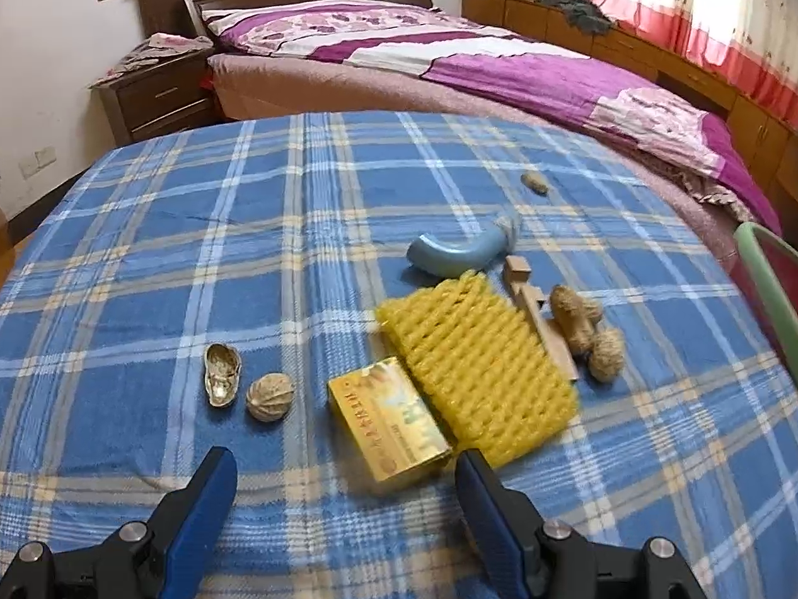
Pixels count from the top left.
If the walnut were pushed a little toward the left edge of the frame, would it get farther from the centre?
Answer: Yes
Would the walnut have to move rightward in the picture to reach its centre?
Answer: Yes
